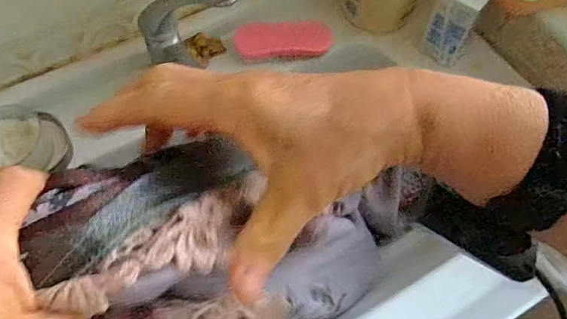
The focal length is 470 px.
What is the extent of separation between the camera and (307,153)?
0.205 meters

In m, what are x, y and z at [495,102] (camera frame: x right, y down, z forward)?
(0.094, -0.025, 0.212)

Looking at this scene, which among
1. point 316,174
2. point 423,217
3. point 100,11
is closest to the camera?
point 316,174

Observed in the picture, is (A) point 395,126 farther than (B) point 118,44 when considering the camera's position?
No

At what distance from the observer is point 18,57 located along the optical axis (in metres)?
0.564

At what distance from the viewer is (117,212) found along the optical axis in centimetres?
19.2

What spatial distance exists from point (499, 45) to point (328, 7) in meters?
0.239

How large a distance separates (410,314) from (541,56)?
348 mm

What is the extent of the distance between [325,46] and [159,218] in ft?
1.541

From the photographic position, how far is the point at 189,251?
0.678ft

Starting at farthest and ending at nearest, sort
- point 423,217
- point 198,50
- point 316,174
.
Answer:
1. point 198,50
2. point 423,217
3. point 316,174

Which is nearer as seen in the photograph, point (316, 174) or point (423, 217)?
point (316, 174)

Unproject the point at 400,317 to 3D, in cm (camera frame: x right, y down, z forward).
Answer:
(13.1, 17.6, 54.5)

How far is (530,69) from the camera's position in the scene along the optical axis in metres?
0.601

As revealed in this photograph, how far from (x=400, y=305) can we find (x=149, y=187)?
42.8 cm

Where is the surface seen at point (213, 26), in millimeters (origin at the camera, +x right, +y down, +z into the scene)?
(-103, -194, 672)

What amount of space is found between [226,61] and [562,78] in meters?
0.419

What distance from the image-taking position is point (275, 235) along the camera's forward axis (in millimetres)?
208

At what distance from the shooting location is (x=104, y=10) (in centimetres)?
56.4

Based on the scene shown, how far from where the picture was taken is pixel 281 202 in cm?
20.7

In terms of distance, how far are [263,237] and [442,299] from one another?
409 mm

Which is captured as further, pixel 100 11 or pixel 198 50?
pixel 198 50

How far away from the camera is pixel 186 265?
0.202 metres
